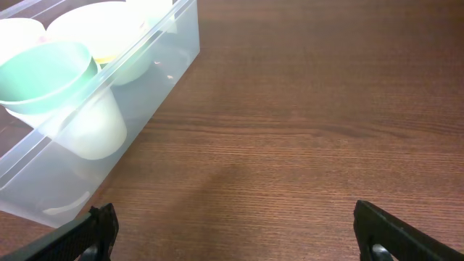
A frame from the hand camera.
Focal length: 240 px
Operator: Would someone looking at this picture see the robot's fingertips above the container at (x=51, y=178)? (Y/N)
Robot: N.
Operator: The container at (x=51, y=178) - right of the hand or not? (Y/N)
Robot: N.
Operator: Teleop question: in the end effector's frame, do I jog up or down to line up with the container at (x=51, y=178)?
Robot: Down.
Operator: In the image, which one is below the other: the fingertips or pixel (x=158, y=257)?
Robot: Pixel (x=158, y=257).
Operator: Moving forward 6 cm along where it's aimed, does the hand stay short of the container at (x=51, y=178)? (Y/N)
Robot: Y.
